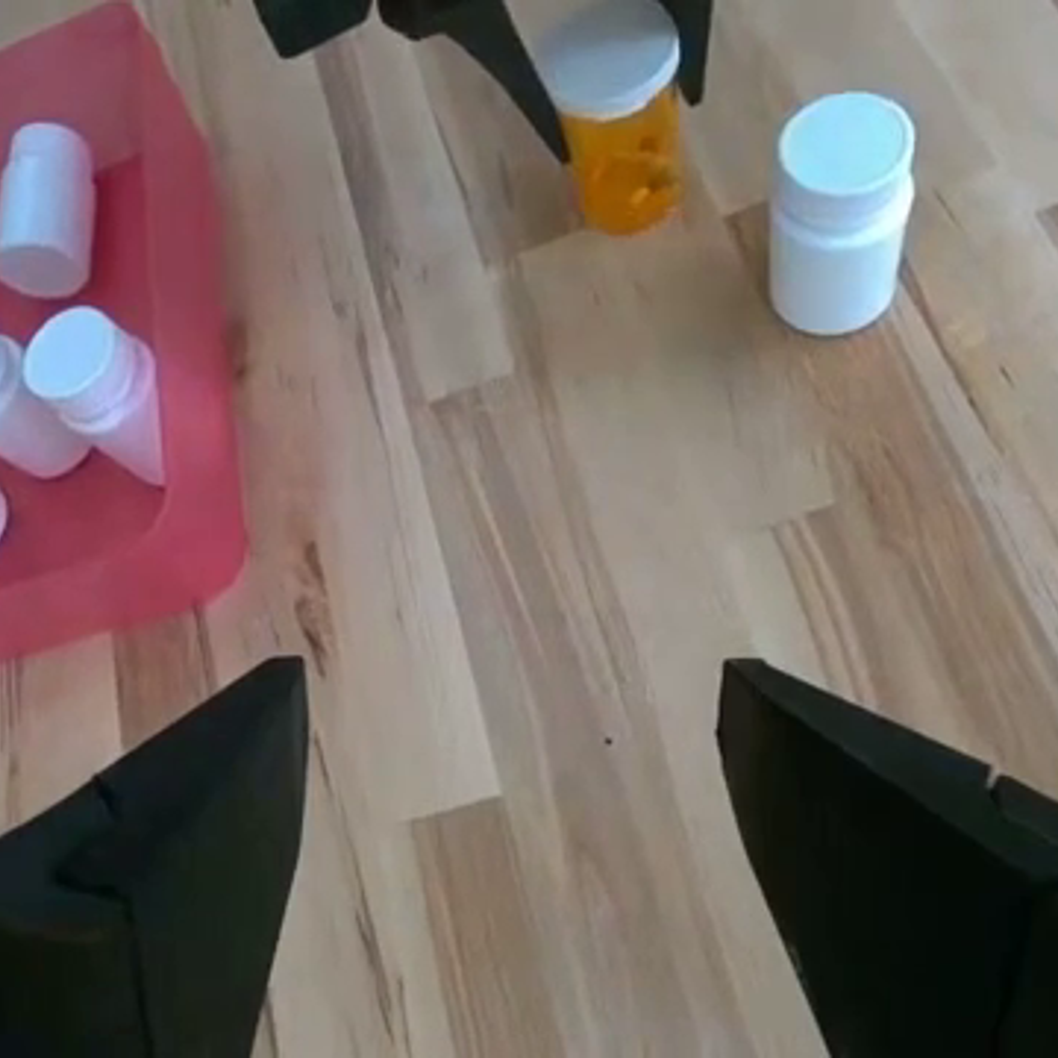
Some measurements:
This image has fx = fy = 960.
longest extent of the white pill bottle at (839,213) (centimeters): 7.6
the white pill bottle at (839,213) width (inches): 1.5
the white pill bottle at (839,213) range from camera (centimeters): 26.5
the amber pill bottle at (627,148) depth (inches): 12.3
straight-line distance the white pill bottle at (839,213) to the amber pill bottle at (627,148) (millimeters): 78
